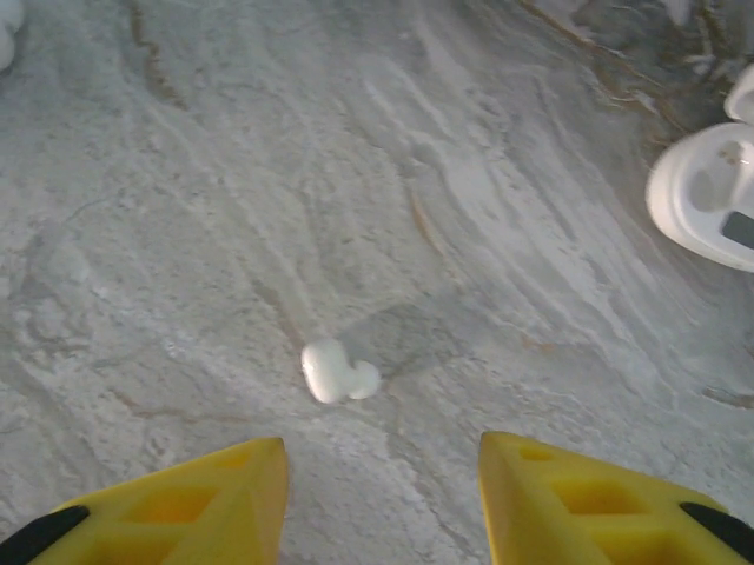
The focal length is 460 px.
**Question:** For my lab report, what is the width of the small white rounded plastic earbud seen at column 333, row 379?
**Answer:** The small white rounded plastic earbud seen at column 333, row 379: about 2.4 centimetres.

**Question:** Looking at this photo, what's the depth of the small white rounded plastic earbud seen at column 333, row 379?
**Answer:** About 15.6 centimetres from the camera.

